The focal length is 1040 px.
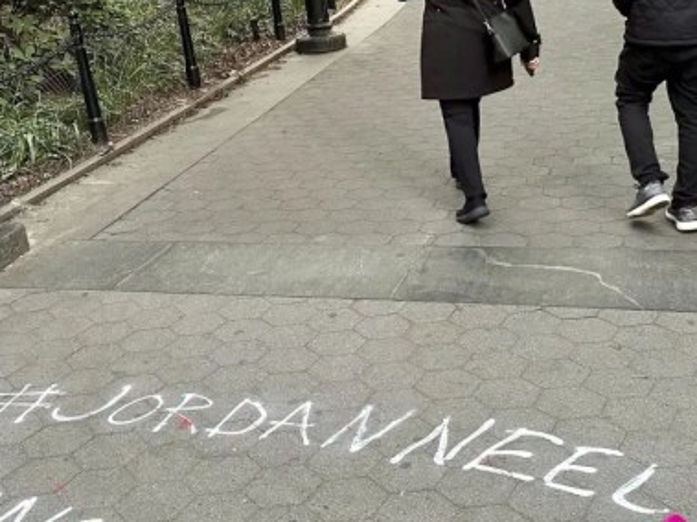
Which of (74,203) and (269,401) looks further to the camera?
(74,203)

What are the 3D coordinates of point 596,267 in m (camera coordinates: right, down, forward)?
(1.26, 0.03, 5.23)

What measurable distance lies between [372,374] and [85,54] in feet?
15.3

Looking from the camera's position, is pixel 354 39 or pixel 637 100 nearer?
pixel 637 100

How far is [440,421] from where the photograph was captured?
3951 millimetres

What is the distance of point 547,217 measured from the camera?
19.8 feet

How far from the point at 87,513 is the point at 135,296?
79.7 inches

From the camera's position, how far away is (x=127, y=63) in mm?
9957

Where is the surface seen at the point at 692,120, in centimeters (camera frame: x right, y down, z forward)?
(179, -73, 543)

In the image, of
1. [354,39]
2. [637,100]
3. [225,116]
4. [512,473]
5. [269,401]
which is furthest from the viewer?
[354,39]

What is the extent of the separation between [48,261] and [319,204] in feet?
5.58

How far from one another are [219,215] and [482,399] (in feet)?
9.95

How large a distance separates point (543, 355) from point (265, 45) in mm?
8688

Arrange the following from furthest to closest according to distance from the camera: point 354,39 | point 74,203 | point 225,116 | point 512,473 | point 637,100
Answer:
point 354,39 → point 225,116 → point 74,203 → point 637,100 → point 512,473

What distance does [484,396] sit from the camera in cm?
411

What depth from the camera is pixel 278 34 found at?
41.2ft

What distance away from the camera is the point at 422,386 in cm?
424

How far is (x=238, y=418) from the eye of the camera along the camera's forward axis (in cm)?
414

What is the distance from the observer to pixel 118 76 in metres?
9.82

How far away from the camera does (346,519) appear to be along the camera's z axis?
3411 millimetres

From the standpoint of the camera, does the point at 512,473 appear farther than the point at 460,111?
No

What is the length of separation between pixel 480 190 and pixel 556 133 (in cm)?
199

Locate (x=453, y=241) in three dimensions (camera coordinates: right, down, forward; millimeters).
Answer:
(585, -103, 5782)
